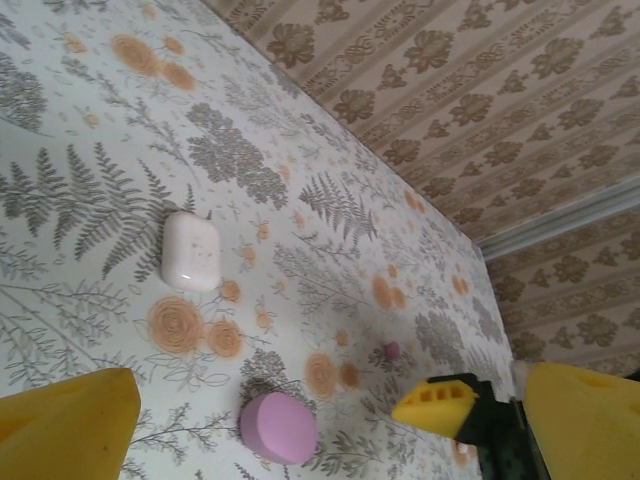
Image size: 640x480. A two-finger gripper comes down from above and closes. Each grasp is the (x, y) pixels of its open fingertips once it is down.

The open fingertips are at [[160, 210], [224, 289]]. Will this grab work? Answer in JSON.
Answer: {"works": true}

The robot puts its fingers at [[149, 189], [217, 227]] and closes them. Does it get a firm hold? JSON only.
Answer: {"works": false, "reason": "slips"}

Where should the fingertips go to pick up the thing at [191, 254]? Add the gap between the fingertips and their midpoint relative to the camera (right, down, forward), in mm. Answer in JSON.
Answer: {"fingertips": [[144, 245], [223, 264]], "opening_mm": 65, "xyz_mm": [-102, 11, 290]}

